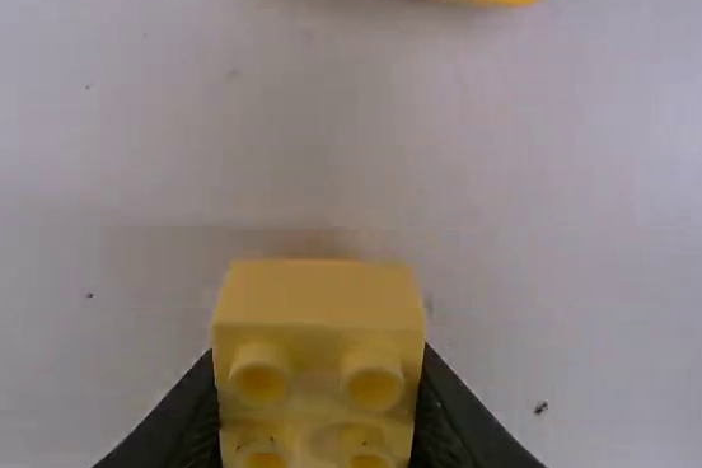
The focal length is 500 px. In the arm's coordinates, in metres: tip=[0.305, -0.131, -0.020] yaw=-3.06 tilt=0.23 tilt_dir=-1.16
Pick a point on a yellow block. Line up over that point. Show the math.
Yellow block: pixel (317, 313)
Spot straight below the gripper: (317, 370)
Offset right in the image ≈ 0.001 m
Offset up in the image ≈ 0.019 m
Image right, in the arm's axes = (cos(yaw), sin(yaw)) = (cos(-3.06), sin(-3.06)) = (-0.997, -0.082)
Image up, in the arm's axes = (-sin(yaw), cos(yaw)) = (0.082, -0.997)
Move = offset right · image right + offset up · image up = 0.001 · (-0.997, -0.082) + 0.019 · (0.082, -0.997) = (0.001, -0.019) m
Goal = tip + move = (0.305, -0.131) + (0.001, -0.019) = (0.306, -0.150) m
Distance to move = √(0.001² + (-0.019)²) = 0.019 m
Already lined up (within 0.02 m)? 0.019 < 0.02, so yes
